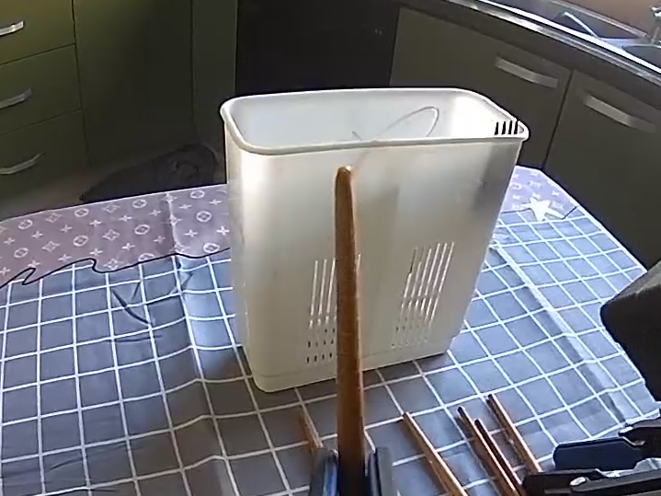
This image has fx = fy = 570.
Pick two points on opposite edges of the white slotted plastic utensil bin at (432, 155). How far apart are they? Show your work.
Real size ≈ 15.9 cm
Edge pixels: (372, 89), (389, 364)
Size in pixels = √((389 − 372)² + (364 − 89)²) = 276 px
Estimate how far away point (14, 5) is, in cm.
116.9
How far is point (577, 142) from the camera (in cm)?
86.7
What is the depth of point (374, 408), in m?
0.328
